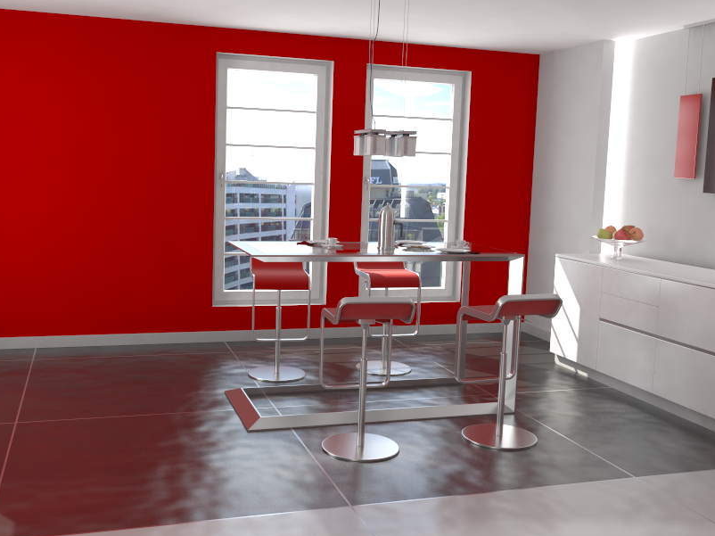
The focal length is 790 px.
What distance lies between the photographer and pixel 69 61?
602cm

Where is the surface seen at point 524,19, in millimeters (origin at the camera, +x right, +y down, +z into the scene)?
(1200, -1789, 5696)

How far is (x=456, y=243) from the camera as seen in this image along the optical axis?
546 centimetres

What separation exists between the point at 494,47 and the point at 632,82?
4.09ft

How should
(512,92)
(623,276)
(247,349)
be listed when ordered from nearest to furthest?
(623,276) < (247,349) < (512,92)

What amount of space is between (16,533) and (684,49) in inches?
212

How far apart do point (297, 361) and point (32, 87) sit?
2.92 m

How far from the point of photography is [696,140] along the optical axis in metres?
5.70

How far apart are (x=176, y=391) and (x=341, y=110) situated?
2.89 meters

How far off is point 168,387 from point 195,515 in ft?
6.53

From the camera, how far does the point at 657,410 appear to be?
17.0ft

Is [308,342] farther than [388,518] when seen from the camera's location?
Yes

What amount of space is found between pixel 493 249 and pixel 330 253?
1216 mm

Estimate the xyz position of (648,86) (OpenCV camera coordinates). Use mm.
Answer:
(2282, -1428, 6257)

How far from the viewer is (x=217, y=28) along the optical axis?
6.35 meters

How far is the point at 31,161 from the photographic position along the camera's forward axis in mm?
6025

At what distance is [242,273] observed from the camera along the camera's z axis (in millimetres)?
6807

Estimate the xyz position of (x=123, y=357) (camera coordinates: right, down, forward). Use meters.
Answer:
(-1.80, 0.68, 6.02)

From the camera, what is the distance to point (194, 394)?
5117mm

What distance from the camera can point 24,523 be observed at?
3.22 metres

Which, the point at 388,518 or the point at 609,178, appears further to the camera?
the point at 609,178

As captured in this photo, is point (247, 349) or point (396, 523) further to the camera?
point (247, 349)

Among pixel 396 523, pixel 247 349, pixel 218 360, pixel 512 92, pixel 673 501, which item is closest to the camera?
pixel 396 523
